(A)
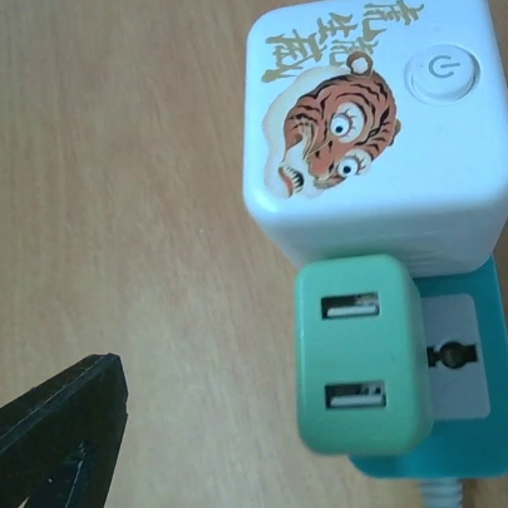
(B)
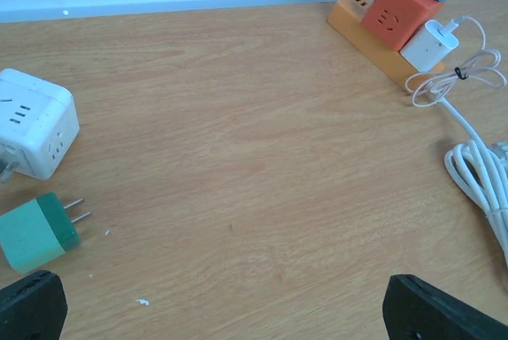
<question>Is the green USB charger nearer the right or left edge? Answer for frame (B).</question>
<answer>left</answer>
